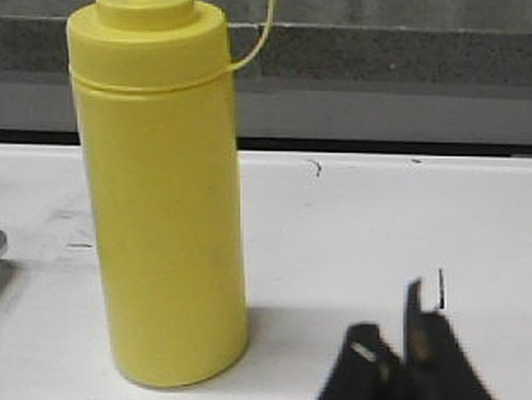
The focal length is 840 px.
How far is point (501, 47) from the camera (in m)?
0.560
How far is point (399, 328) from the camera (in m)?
0.430
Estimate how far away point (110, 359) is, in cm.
40.3
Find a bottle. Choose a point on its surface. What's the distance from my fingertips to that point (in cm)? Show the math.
Where the fingertips would meet: at (405, 385), depth: about 11.7 cm
Bottle: at (151, 69), depth: about 31.8 cm
Forward = object depth - fingertip depth = 31.8 - 11.7 = 20.1 cm
Right of the fingertips: about -9.0 cm
Down from the fingertips: about -6.3 cm
Straight-line distance = sqrt(forward^2 + right^2 + down^2) = sqrt(20.1^2 + (-9.0)^2 + (-6.3)^2) = 22.9 cm
